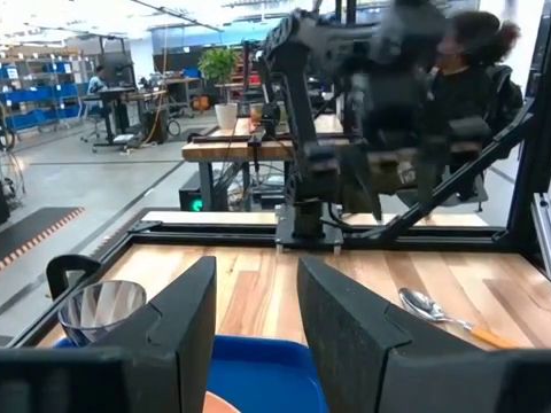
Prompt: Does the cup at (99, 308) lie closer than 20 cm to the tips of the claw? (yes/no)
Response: no

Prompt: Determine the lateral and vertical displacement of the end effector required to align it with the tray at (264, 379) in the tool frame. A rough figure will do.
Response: Aligning the claw with the tray at (264, 379) in the end effector's frame takes 3 cm to the right and 28 cm down.

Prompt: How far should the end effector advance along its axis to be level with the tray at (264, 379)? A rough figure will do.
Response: 24 cm more.

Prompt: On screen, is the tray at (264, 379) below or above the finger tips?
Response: The tray at (264, 379) appears below the finger tips in the frame.

